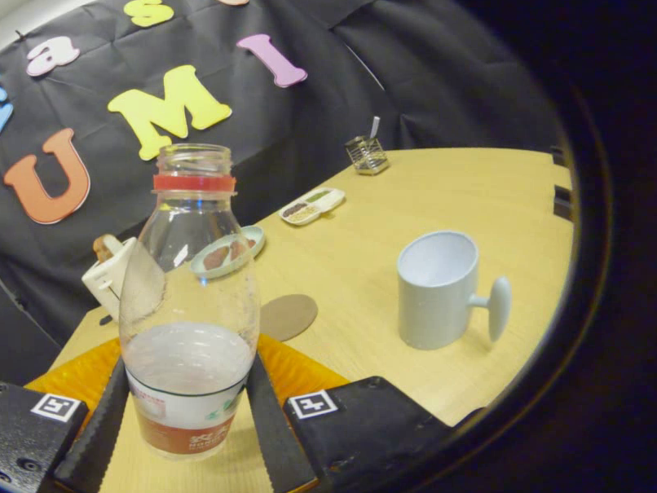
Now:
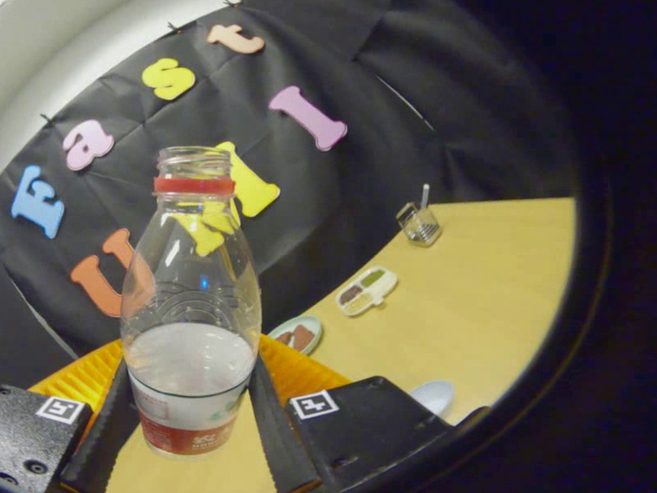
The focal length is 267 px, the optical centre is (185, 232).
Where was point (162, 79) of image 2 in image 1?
[142, 11]
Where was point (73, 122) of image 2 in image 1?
[44, 38]
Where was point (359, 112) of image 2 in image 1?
[323, 68]
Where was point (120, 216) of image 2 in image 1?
[67, 117]
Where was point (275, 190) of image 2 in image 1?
[227, 110]
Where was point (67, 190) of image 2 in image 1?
[20, 93]
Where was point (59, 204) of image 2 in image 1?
[8, 107]
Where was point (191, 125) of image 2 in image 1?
[158, 48]
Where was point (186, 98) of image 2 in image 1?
[160, 27]
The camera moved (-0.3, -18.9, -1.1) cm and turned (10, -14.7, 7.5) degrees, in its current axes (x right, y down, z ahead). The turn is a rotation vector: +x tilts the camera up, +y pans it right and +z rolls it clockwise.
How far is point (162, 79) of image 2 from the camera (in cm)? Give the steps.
In image 1: (142, 11)
Lens distortion: too large to triangulate
Depth by eye ≈ 95.0 cm
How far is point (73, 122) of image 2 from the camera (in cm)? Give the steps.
In image 1: (44, 38)
Lens distortion: too large to triangulate
Depth by eye ≈ 104.2 cm
